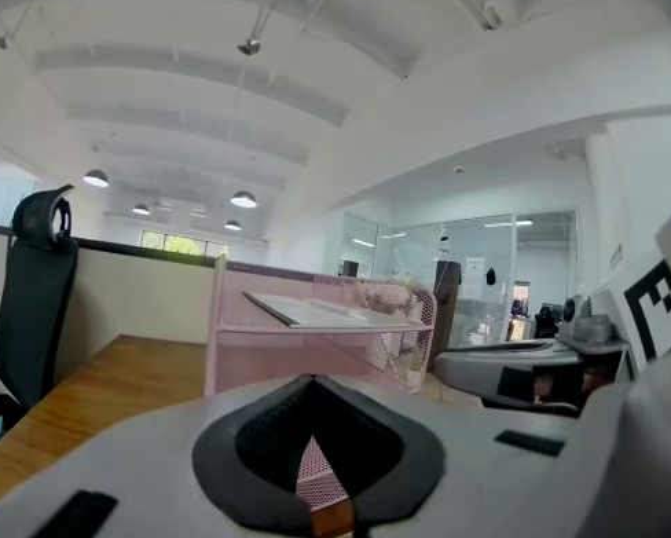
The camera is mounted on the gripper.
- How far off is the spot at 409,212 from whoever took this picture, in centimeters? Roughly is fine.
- The spot at 409,212 is at a depth of 398 cm.
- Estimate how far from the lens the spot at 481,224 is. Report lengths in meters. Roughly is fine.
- The spot at 481,224 has a depth from the camera of 2.98 m.
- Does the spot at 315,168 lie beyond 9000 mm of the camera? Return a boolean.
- False
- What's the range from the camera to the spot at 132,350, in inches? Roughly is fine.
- From the lens, the spot at 132,350 is about 15 in away.
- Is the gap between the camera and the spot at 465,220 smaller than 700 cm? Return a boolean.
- True
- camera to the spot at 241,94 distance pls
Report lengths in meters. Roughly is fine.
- The camera is separated from the spot at 241,94 by 2.35 m.
